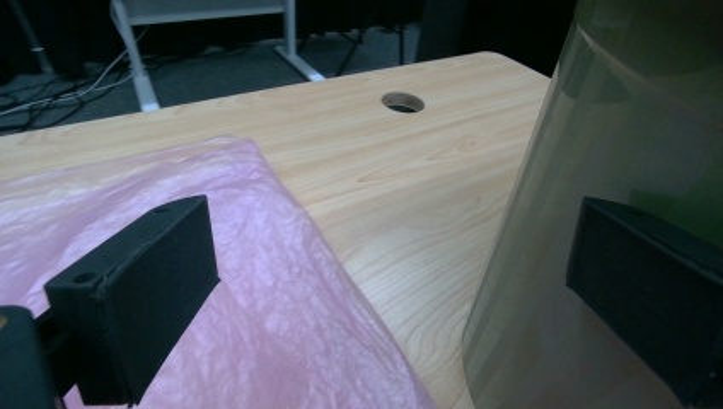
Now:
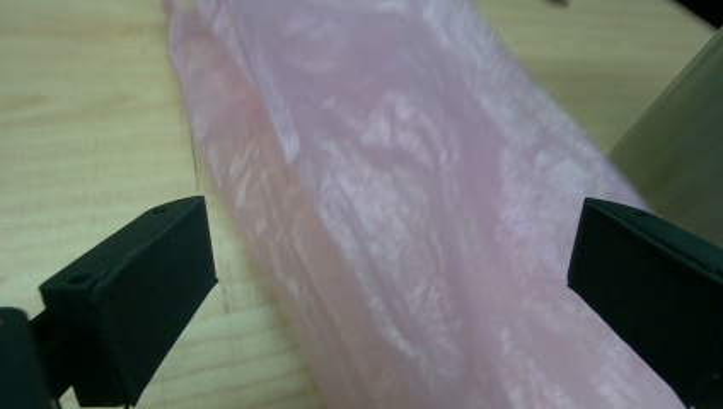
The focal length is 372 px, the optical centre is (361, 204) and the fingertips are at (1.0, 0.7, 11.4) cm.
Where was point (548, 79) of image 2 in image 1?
[393, 225]
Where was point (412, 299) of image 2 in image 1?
out of view
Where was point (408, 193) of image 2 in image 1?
out of view
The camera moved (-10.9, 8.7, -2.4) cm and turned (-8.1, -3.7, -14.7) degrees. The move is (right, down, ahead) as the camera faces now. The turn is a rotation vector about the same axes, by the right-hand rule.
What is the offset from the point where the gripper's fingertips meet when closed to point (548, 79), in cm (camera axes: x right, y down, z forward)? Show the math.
Same point in image 1: (393, 225)
Lens distortion: small
With the camera's turn undone = (393, 225) rotated by (8.1, 3.7, 14.7) degrees = (417, 183)
Parallax in x = 417 − 548 = -131 px
Pixels from centre = 417 − 361 = 56 px
Depth = (focal length × move right − pixels from centre × move ahead) ÷ parallax = (372 × (-10.9) − 56 × (-2.4)) ÷ (-131) = (-4054.8 − (-134.4)) ÷ (-131) = -3920.4 ÷ (-131) = 29.9 cm
Right of the camera ≈ 15.2 cm
Down from the camera ≈ -10.2 cm
Offset = (right, down, depth) − fingertips = (15.2, -10.2, 29.9) − (1.0, 0.7, 11.4) = (14.2, -10.9, 18.5) cm
Between the fingers? no
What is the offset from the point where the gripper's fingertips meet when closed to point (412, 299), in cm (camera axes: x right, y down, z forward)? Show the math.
Same point in image 1: out of view, so can't triangulate
Depth ≈ 15.5 cm
Right of the camera = (x − centre x) × depth ÷ focal length = (412 − 361) × 15.5 ÷ 372 = 2.1 cm
Down from the camera = (y − centre y) × depth ÷ focal length = (299 − 204) × 15.5 ÷ 372 = 4.0 cm
Offset = (right, down, depth) − fingertips = (2.1, 4.0, 15.5) − (1.0, 0.7, 11.4) = (1.1, 3.3, 4.1) cm
Between the fingers? no
